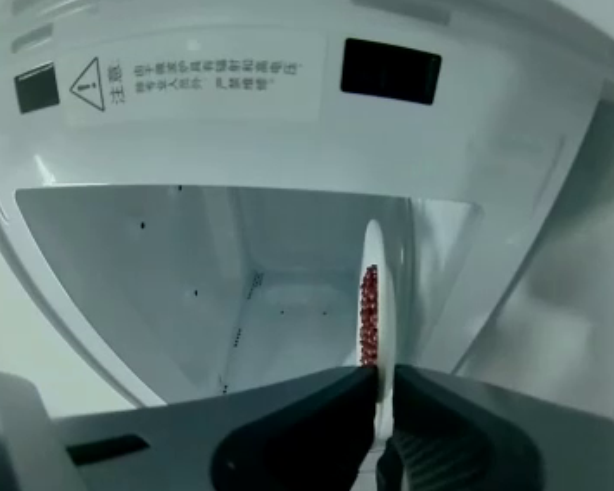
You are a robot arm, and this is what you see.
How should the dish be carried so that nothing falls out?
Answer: Keep it level and move slowly.
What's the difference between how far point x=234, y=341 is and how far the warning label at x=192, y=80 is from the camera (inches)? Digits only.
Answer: 11.5
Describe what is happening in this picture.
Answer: A dark gripper holds a white dish of small red pieces in front of an open microwave.
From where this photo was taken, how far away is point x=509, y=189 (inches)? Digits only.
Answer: 2.5
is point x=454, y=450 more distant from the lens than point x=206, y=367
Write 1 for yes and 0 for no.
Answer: 0
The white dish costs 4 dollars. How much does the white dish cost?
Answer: The white dish costs 4 dollars.
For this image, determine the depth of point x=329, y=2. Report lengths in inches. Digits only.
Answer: 1.6
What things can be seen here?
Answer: Microwave, warning label, white dish, red pieces, gripper
